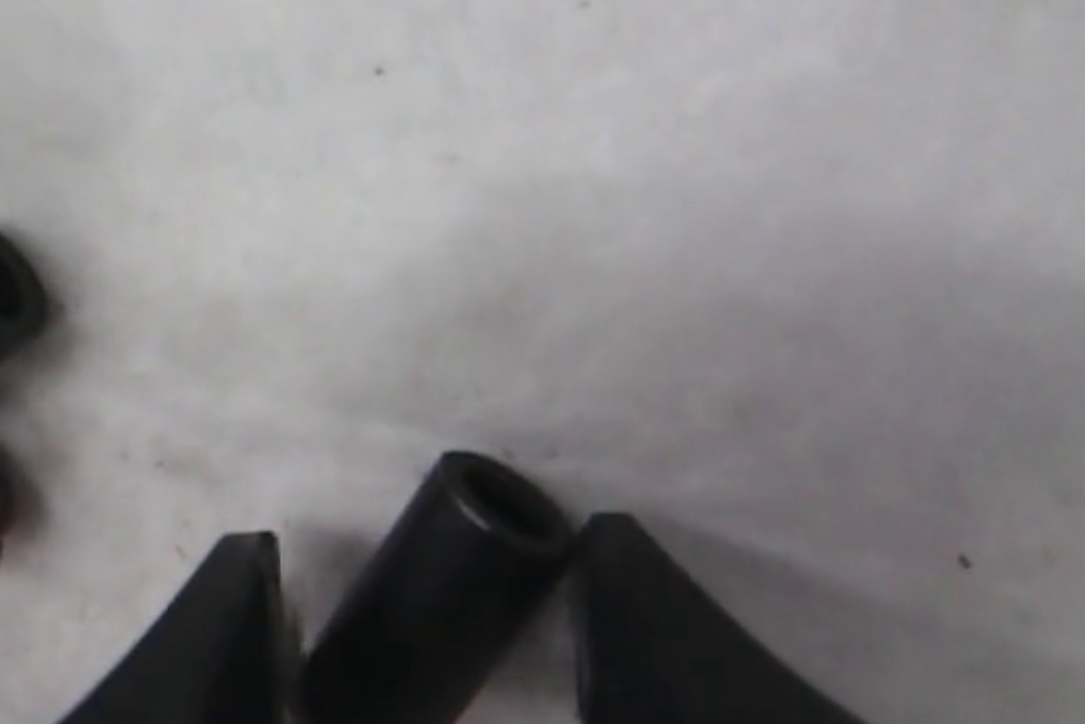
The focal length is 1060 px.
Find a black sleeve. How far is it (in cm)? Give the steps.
Location: (425, 625)
Edge pixels: (359, 577), (494, 669)
Size in the image = sqrt((494 - 359)^2 + (669 - 577)^2) = 163 px
Real size ≈ 1.7 cm
Distance = focal length * real size / size in the image = 1060 * 1.7 / 163 = 11.1 cm
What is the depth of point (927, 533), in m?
0.113
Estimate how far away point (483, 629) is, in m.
0.107
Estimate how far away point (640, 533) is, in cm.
11.2
